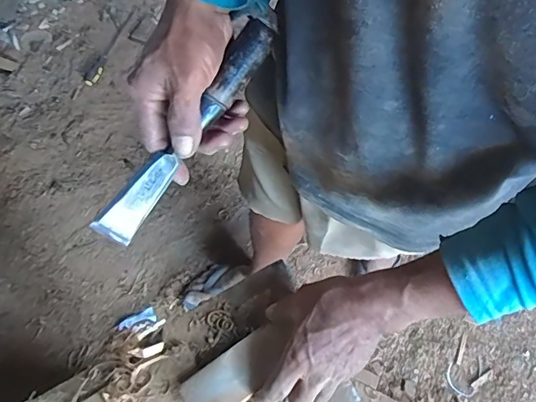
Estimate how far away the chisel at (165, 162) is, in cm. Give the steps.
Edges: (270, 27), (107, 239)
Actual size ≈ 23.2 cm
Apparent size = √((270 − 107)² + (239 − 27)²) = 267 px
Focal length ≈ 450 px
Depth = focal length × actual size ÷ apparent size = 450 × 23.2 ÷ 267 = 39.1 cm
